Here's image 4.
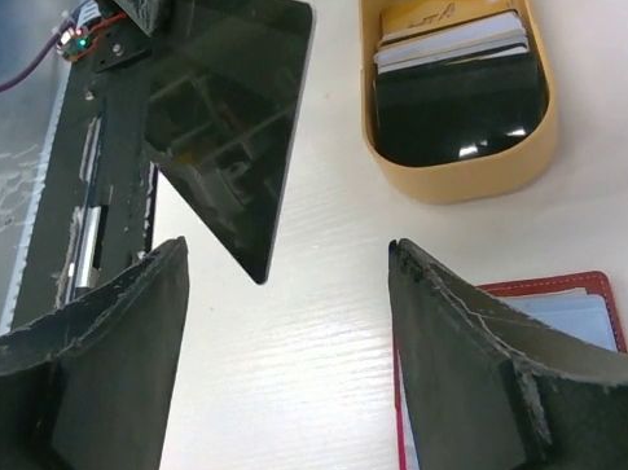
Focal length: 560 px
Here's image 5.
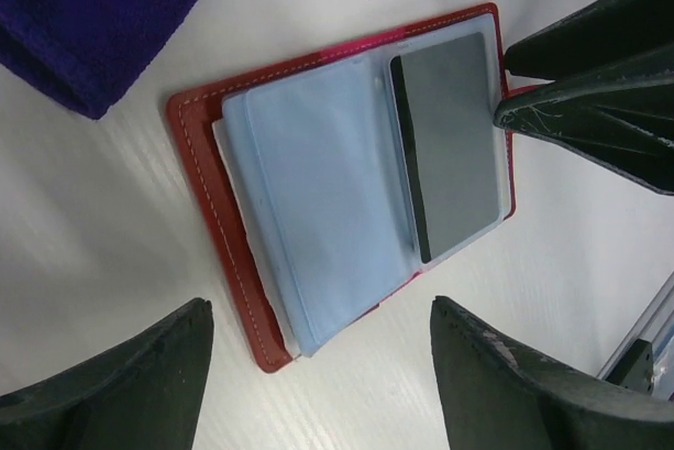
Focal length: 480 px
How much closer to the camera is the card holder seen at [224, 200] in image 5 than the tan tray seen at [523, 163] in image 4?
12.4 cm.
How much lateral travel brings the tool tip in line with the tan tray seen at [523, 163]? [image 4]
11.7 cm right.
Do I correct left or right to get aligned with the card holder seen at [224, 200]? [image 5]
Left.
